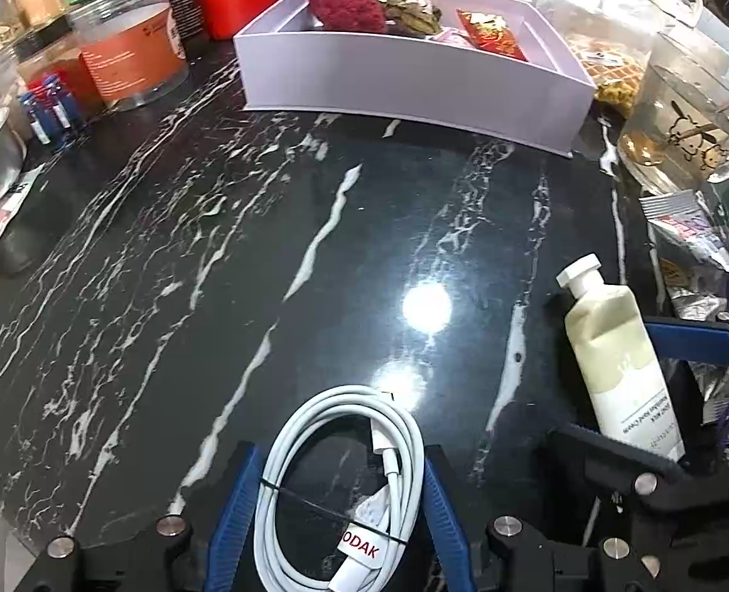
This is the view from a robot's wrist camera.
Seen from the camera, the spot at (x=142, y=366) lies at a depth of 13.9cm.
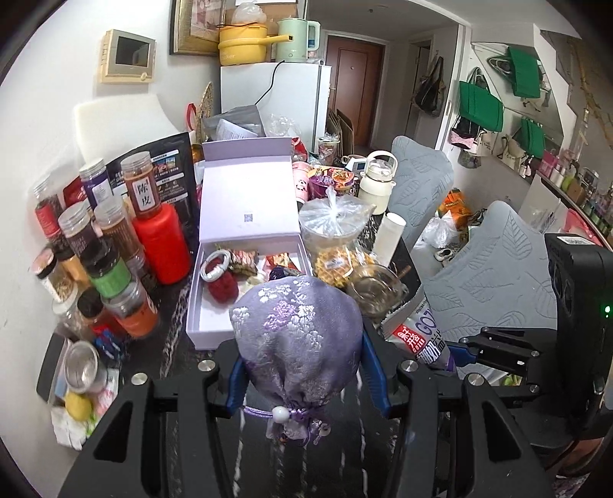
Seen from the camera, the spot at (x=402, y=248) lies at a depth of 59.7cm.
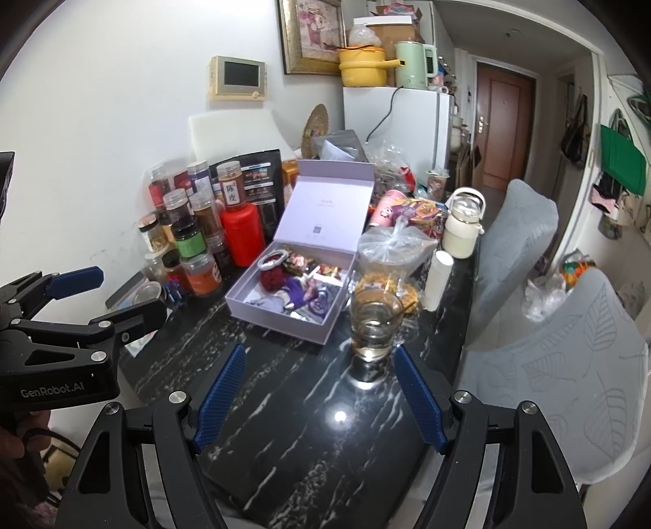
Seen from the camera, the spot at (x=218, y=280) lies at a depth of 58.3cm.
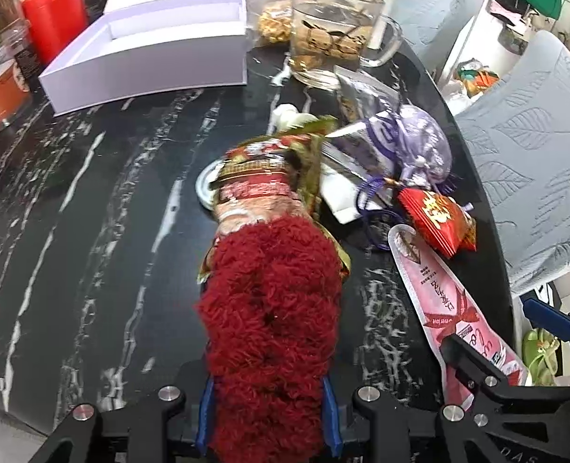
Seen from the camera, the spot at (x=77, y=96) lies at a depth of 22.4cm.
